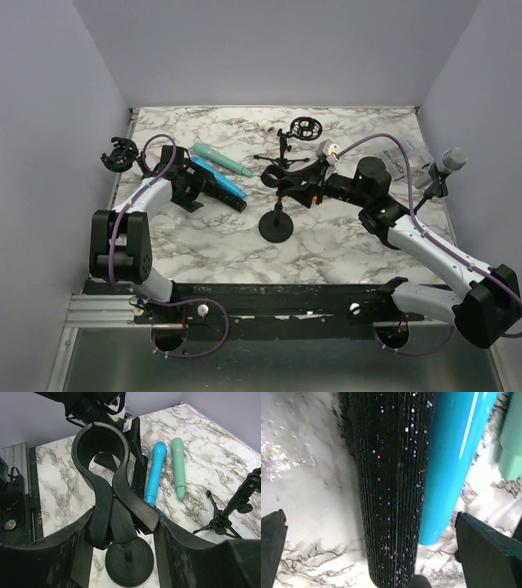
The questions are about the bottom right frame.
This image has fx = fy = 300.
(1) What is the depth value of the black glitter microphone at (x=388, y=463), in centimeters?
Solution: Estimated at 13.9 cm.
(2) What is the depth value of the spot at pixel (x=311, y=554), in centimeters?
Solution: Estimated at 21.5 cm.
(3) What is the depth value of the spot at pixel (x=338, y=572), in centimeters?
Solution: Estimated at 24.9 cm.
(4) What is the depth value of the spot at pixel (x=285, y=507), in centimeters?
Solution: Estimated at 17.3 cm.
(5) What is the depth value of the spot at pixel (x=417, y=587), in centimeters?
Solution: Estimated at 33.0 cm.
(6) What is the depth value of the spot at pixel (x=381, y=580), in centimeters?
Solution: Estimated at 22.3 cm.
